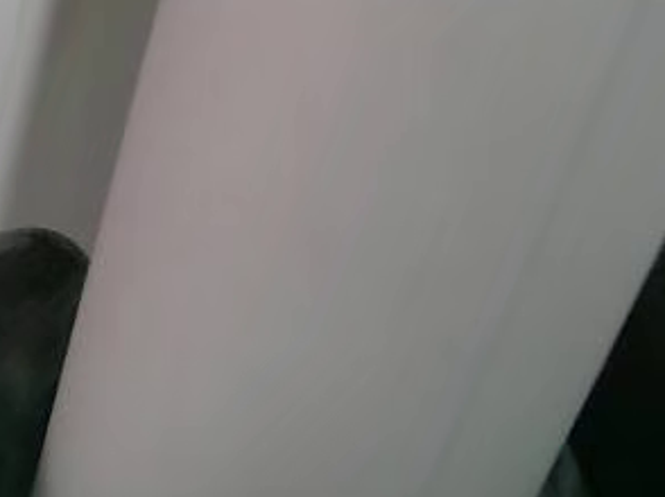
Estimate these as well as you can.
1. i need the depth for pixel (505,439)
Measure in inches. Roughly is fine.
3 in
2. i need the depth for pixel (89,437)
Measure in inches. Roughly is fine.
3 in
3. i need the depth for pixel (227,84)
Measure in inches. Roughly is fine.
2 in
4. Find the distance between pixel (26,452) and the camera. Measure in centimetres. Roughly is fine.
7 cm
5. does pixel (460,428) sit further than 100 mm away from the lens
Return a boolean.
False
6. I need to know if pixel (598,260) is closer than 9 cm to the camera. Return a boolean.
True
